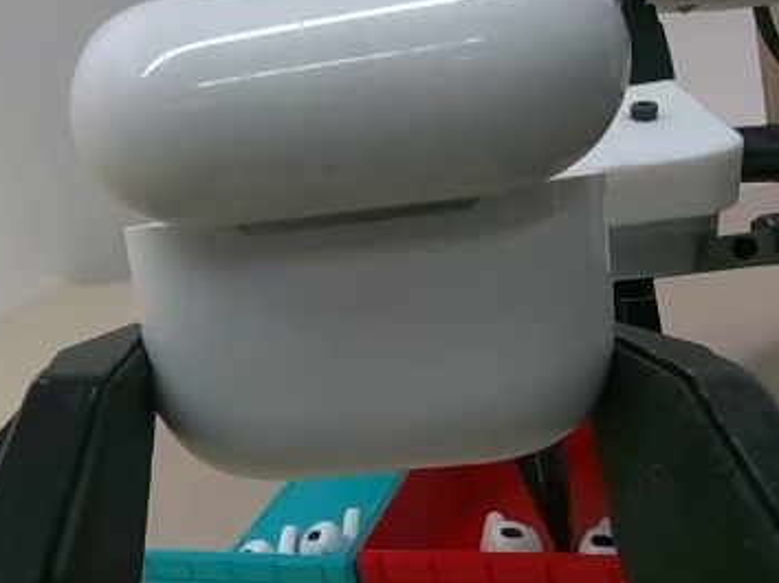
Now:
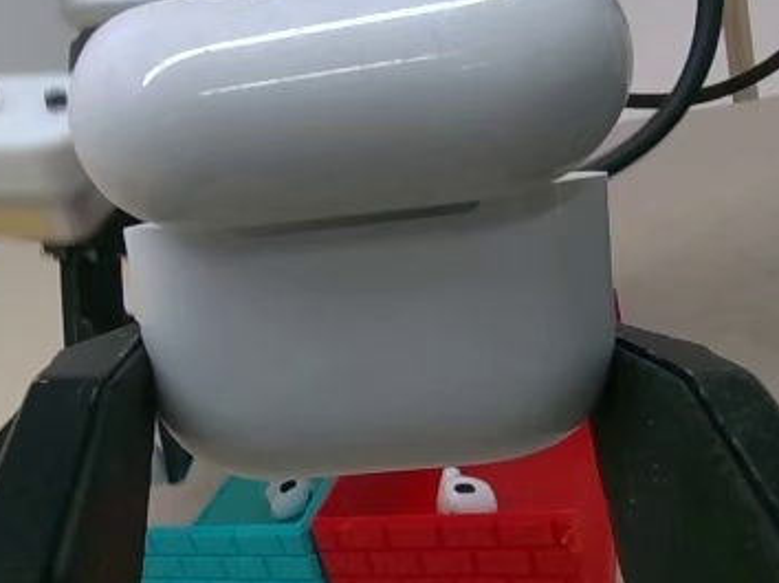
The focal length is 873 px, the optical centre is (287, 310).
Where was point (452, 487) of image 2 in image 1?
[498, 530]
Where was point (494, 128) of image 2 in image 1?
moved
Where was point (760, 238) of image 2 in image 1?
out of view
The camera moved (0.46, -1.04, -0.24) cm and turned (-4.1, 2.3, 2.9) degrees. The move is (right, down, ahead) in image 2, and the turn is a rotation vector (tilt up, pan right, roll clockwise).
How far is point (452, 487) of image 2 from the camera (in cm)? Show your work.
In image 1: (498, 530)
Lens distortion: small
Without the rotation = (498, 530) rotated by (4.1, -2.3, -2.9) degrees = (467, 453)
Disparity in y = 453 - 487 = -34 px
Pixels from centre = 453 - 310 = 143 px
Depth = (focal length × move down - pixels from centre × move ahead) / disparity = (873 × (-1.04) - 143 × (-0.24)) / (-34) = (-907.92 - (-34.32)) / (-34) = -873.6 / (-34) = 25.7 cm
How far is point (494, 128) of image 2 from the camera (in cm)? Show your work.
In image 1: it moved, so can't triangulate
Estimated depth ≈ 7.2 cm
